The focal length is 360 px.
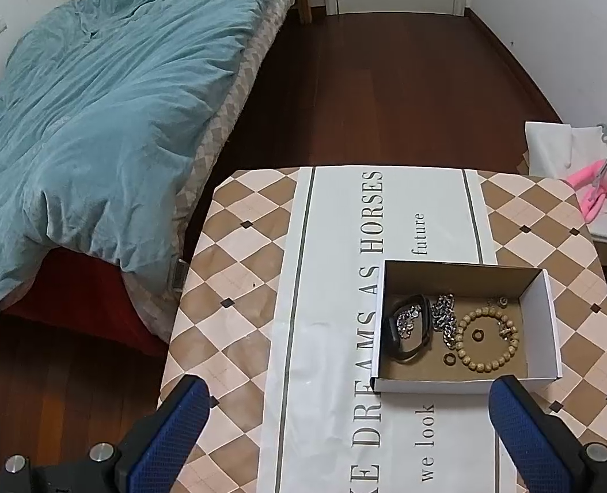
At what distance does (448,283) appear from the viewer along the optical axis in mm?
354

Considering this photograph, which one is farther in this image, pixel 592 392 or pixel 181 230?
pixel 181 230

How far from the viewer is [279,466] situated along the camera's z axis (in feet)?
1.004

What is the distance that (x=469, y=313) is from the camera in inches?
14.21

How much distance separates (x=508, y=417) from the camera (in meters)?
0.084

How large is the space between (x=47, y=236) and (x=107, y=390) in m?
0.629

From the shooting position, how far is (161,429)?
3.13 inches

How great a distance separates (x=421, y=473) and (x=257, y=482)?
6.56 inches

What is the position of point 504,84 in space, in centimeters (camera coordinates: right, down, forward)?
(92.0, -80.2, 136.0)

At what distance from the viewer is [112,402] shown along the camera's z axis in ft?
2.693

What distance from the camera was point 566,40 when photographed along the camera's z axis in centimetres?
87.4

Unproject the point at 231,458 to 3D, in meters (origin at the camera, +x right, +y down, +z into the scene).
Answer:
(-0.081, 0.218, 0.316)

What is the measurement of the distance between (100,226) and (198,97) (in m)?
0.291

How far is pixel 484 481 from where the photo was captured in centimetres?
25.8

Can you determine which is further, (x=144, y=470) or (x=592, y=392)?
(x=592, y=392)

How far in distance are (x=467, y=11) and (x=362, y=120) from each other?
1504 mm

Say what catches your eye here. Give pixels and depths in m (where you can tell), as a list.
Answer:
- diamond-patterned cloth [241, 288]: 0.429 m
- black band [405, 329]
- silver chain [444, 318]
- blue duvet [86, 127]: 0.437 m
- wooden bead bracelet [489, 340]
- open cardboard box [545, 323]: 0.284 m

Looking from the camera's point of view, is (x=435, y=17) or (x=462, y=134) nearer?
(x=462, y=134)
